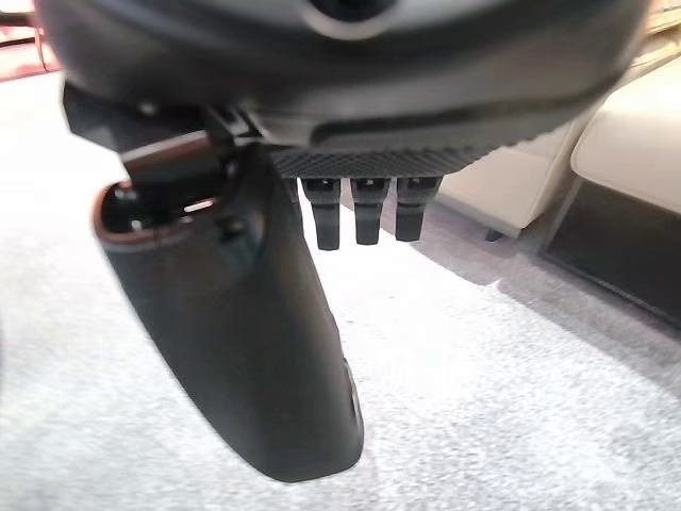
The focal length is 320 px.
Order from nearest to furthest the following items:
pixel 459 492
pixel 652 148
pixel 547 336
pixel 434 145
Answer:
pixel 434 145
pixel 459 492
pixel 652 148
pixel 547 336

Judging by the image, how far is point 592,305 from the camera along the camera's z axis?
1.966ft

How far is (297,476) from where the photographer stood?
0.274ft

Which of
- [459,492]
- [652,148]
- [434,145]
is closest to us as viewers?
[434,145]

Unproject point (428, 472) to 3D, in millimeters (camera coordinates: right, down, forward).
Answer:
(110, 259, 399)

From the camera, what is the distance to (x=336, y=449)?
0.280 ft

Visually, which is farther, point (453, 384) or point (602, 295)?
point (602, 295)

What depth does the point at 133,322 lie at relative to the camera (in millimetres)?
592

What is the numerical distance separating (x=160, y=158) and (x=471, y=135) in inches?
2.03

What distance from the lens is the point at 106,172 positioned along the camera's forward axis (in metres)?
1.071

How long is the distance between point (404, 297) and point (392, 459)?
291 mm

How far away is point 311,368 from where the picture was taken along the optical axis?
69 millimetres

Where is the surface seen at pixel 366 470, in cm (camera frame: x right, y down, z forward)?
(3.3, 25.8, 40.2)

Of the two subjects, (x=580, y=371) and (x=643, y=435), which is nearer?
(x=643, y=435)

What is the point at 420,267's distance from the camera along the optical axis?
69.2cm

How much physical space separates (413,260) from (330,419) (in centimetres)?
65.7

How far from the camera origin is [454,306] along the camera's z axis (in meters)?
0.607

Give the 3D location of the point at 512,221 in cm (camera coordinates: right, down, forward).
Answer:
(34.8, -8.6, 64.8)

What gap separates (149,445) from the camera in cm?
43.3

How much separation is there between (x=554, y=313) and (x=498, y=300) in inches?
3.81

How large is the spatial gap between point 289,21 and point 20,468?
639 millimetres

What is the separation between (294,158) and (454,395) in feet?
1.609

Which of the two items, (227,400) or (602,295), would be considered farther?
(602,295)
